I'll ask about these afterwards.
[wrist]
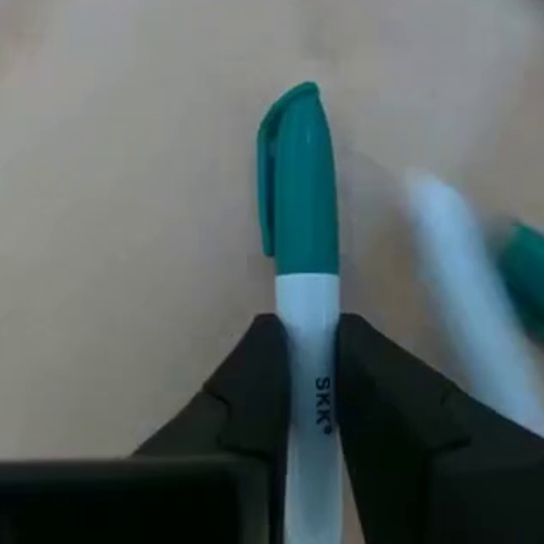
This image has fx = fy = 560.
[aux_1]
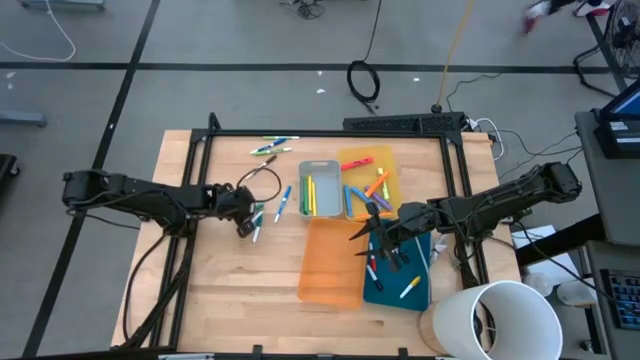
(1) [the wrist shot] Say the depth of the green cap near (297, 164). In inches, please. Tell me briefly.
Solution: Approximately 4.0 inches.
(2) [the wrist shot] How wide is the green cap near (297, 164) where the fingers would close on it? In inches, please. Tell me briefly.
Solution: It's about 0.6 inches across.
